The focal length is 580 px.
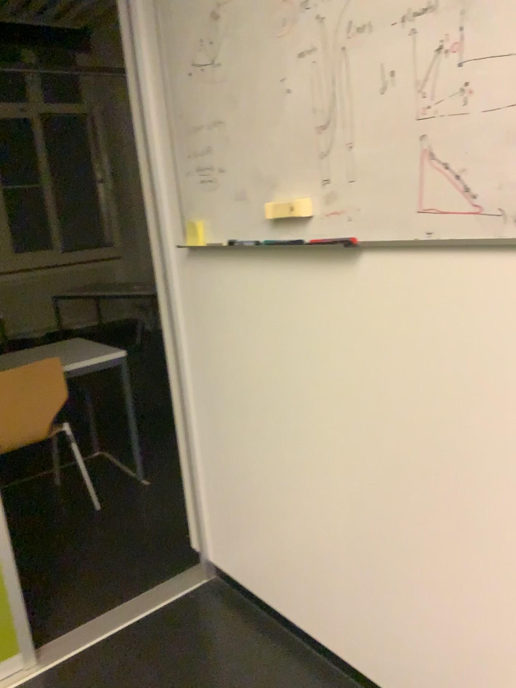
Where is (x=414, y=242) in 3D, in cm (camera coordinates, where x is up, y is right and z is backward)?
(19, 32, -116)

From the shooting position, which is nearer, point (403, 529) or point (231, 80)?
point (403, 529)

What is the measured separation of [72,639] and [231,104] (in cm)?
178

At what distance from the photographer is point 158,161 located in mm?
1783

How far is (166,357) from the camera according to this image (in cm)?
208

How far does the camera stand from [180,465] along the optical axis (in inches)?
85.7

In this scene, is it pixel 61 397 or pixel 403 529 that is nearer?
pixel 403 529

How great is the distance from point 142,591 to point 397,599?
1.12 metres

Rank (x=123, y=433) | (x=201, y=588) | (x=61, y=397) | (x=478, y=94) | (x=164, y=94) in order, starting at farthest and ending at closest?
(x=123, y=433)
(x=61, y=397)
(x=201, y=588)
(x=164, y=94)
(x=478, y=94)

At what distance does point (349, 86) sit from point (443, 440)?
0.78 m

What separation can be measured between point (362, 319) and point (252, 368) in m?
0.49

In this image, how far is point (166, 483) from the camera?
3012 millimetres

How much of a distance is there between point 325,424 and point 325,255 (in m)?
0.45

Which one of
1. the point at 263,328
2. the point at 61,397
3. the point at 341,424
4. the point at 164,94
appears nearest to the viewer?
the point at 341,424

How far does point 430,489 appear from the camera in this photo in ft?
4.25

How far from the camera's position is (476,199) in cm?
104

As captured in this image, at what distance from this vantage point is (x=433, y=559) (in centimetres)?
133

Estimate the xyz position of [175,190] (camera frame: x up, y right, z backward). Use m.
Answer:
(0.46, -0.26, -1.83)

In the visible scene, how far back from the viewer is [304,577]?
178cm

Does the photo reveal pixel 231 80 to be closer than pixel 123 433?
Yes

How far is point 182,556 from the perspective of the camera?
2.38 m

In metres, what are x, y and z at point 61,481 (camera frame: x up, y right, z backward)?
(-0.77, -1.04, -3.09)

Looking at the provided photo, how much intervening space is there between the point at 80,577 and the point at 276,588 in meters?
0.86
